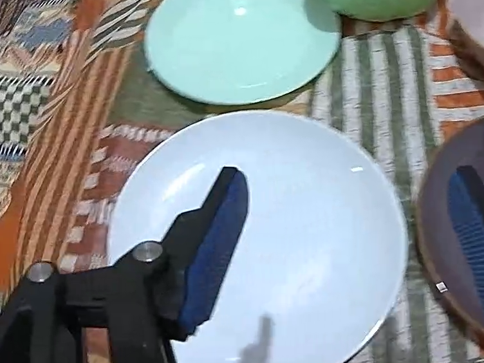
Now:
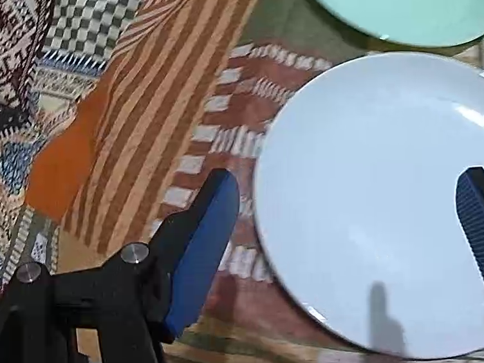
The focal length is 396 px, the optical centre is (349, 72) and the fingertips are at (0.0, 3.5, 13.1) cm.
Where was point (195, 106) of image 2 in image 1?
[78, 185]
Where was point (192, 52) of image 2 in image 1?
[76, 136]
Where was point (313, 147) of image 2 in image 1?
[153, 210]
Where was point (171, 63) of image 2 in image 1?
[63, 148]
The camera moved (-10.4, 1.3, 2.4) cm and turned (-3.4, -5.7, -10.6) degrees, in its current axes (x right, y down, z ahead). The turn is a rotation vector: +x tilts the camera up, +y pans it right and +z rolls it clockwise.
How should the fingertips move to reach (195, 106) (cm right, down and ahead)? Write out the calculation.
In image 1: (78, 185)
Lens distortion: too large to triangulate
Estimated depth ≈ 27.2 cm
Right of the camera ≈ -11.2 cm
Down from the camera ≈ 2.5 cm
From the fingertips = (right, down, depth) − fingertips = (-11.2, 2.5, 27.2) − (0.0, 3.5, 13.1) = (-11.2, -1.0, 14.1) cm
Between the fingers? no
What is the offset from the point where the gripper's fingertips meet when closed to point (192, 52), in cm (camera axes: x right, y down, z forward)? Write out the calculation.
In image 1: (76, 136)
Lens distortion: too large to triangulate
Estimated depth ≈ 31.1 cm
Right of the camera ≈ -13.1 cm
Down from the camera ≈ -1.6 cm
From the fingertips = (right, down, depth) − fingertips = (-13.1, -1.6, 31.1) − (0.0, 3.5, 13.1) = (-13.1, -5.1, 18.0) cm
Between the fingers? no
